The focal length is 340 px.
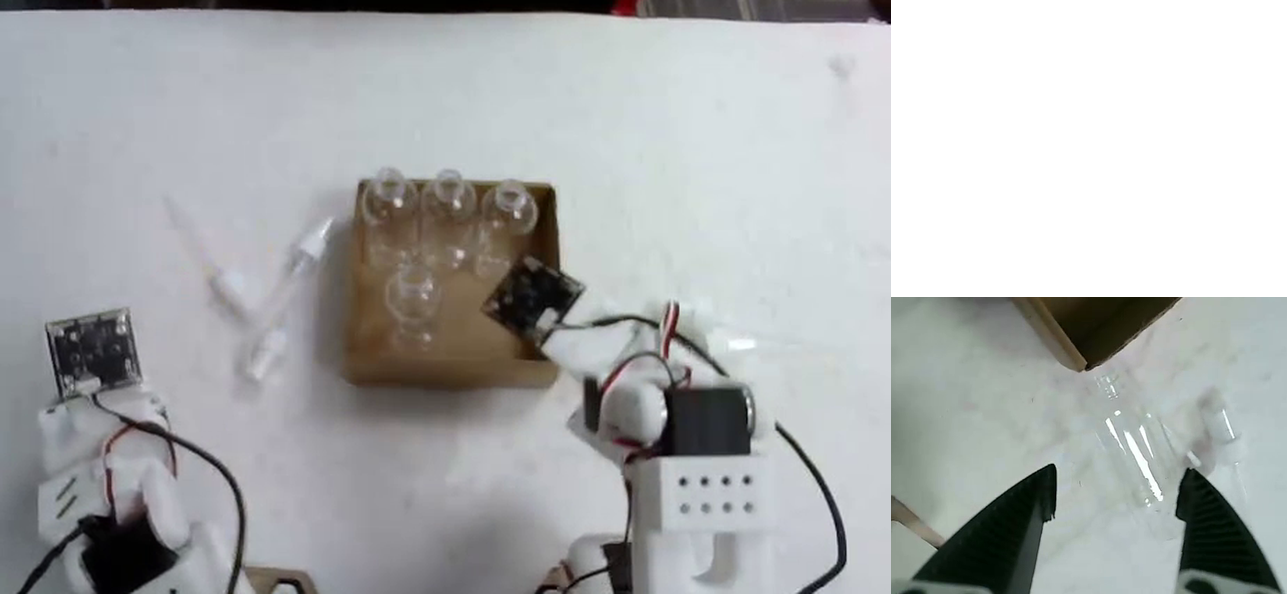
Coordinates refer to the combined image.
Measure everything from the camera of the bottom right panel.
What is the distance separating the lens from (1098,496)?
0.24 meters

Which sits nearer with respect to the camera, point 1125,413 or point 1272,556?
point 1125,413

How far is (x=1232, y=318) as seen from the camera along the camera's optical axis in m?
0.24

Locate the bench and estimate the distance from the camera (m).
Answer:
(928, 374), 0.194 m

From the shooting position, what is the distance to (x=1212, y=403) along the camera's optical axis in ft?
0.81

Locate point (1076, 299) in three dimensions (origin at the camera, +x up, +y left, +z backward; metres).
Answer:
(0.087, 0.007, -0.204)

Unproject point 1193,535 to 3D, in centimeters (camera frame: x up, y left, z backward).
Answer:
(-2.6, -3.0, -9.9)

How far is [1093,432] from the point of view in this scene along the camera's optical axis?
8.92 inches

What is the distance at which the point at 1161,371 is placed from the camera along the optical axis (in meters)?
0.23

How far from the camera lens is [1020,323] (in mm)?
201

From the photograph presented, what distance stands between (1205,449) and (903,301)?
0.696ft

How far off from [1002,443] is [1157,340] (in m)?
0.12

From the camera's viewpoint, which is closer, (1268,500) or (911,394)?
(911,394)

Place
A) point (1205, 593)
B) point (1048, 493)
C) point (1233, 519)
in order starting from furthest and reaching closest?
point (1048, 493) → point (1233, 519) → point (1205, 593)

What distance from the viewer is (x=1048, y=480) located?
0.13 meters

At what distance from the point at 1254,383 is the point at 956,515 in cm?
22.4

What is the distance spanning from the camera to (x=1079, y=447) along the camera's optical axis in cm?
22.6

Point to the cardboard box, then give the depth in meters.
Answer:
(1095, 299), 0.207 meters

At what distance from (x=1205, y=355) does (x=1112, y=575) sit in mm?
170
